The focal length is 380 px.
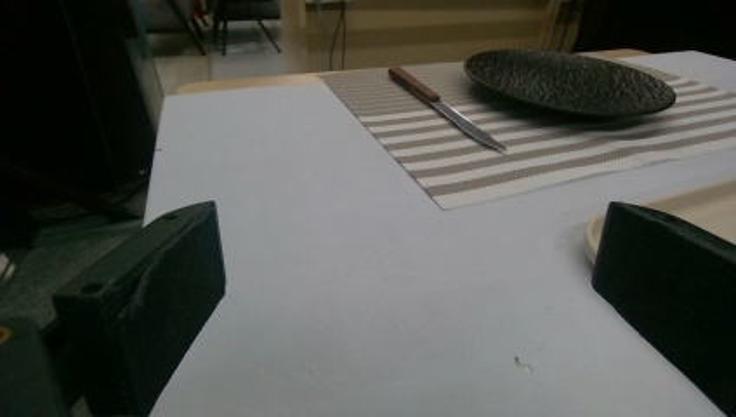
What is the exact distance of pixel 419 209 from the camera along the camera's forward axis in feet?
0.79

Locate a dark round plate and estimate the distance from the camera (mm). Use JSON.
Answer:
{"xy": [568, 82], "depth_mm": 432}

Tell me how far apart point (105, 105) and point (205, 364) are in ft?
4.21

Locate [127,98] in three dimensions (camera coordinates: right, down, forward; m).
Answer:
(-0.778, -0.358, 1.209)

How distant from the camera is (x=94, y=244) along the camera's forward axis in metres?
1.16

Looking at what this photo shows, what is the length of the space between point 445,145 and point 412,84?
0.12 metres

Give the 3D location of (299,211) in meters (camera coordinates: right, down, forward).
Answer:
(-0.043, 0.001, 0.236)

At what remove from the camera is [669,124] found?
14.50 inches

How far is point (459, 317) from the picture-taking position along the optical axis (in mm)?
174

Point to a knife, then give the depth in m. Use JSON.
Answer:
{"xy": [443, 108], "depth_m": 0.365}

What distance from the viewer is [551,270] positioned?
201 millimetres

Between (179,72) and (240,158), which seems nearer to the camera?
(240,158)

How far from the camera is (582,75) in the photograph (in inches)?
17.43

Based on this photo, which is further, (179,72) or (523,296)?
(179,72)

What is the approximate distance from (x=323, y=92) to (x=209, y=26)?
3.35m

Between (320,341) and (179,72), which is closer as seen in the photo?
(320,341)

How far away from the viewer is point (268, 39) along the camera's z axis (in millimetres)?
3278

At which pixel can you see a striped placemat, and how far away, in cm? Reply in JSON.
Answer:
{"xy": [538, 148], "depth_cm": 31.4}

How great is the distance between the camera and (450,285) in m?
0.19

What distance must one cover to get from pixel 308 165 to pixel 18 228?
4.214ft
